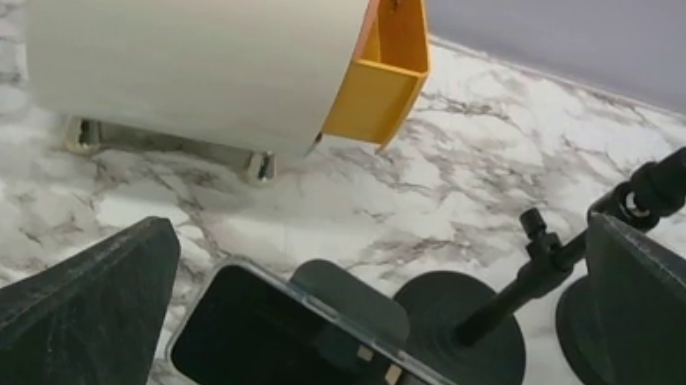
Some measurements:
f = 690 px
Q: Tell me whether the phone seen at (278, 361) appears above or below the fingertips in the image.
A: Below
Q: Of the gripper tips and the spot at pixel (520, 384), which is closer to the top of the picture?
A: The gripper tips
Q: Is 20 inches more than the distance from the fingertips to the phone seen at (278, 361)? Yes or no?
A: Yes
